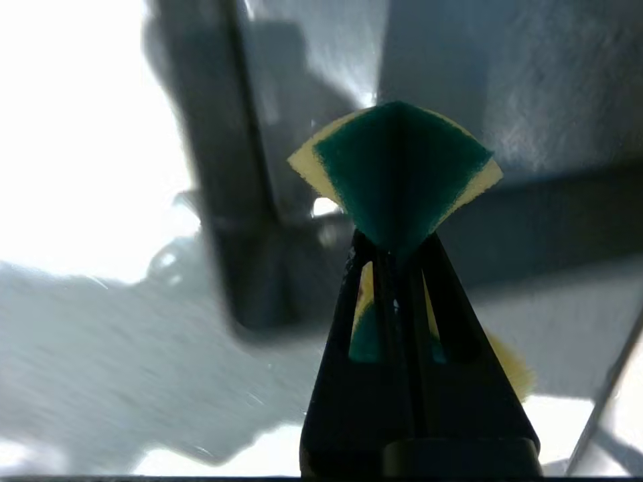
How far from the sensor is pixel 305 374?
19.9 cm

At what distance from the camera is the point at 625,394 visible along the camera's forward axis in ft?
0.720

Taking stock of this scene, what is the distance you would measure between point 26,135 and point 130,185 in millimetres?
39

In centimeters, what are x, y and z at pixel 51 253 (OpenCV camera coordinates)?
(-10.5, 0.5, 17.8)

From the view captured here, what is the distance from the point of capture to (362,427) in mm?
70

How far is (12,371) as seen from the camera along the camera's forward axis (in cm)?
18.5

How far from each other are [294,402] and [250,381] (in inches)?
0.91

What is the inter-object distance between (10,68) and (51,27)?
0.021m

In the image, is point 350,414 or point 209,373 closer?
point 350,414

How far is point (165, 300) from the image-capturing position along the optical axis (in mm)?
185

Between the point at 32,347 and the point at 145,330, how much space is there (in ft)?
0.143

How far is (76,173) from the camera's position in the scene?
0.567 ft

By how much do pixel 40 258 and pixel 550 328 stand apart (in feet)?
0.748

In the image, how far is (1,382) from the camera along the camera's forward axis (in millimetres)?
186

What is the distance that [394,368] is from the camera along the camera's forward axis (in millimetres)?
78

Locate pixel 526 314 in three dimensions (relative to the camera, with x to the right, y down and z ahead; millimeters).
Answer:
(102, 36, 207)

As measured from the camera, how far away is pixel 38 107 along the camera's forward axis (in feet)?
0.549

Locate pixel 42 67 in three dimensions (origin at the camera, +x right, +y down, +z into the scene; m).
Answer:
(-0.100, -0.063, 0.165)

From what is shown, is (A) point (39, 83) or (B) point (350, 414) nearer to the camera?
(B) point (350, 414)

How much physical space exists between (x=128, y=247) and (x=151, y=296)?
22 mm

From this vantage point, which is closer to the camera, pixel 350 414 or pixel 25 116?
pixel 350 414
